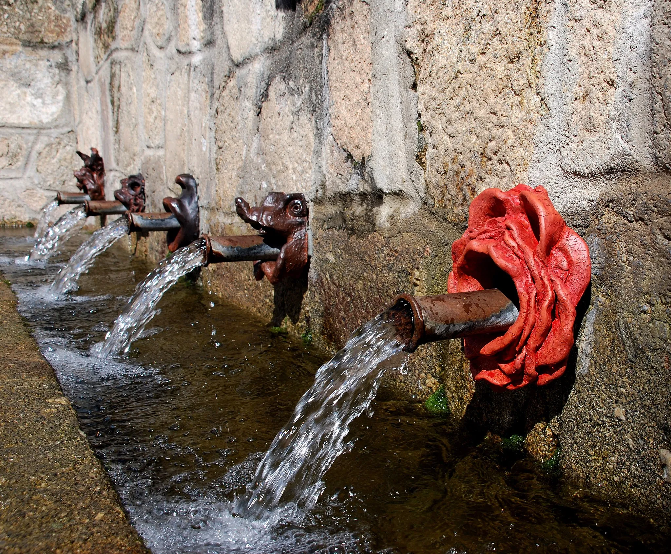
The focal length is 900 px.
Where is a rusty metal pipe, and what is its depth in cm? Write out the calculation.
Position in the image: (453, 315)
Edges: (396, 321), (516, 310)
Apparent size = √((516 - 396)² + (321 - 310)²) = 121 px
True size ≈ 15.2 cm
Distance from the camera = focal length × true size / apparent size = 900 × 15.2 / 121 = 113.1 cm
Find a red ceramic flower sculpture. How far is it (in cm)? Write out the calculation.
Position in the image: (534, 277)
Edges: (516, 186), (528, 383)
Apparent size = √((528 - 516)² + (383 - 186)²) = 197 px
True size ≈ 24.9 cm
Distance from the camera = focal length × true size / apparent size = 900 × 24.9 / 197 = 113.8 cm
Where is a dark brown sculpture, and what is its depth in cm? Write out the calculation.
Position in the image: (280, 232)
Edges: (272, 192), (288, 275)
Apparent size = √((288 - 272)² + (275 - 192)²) = 85 px
True size ≈ 16.0 cm
Distance from the camera = focal length × true size / apparent size = 900 × 16.0 / 85 = 169.4 cm
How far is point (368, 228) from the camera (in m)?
1.530
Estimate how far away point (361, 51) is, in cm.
148.6
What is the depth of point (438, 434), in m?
1.323
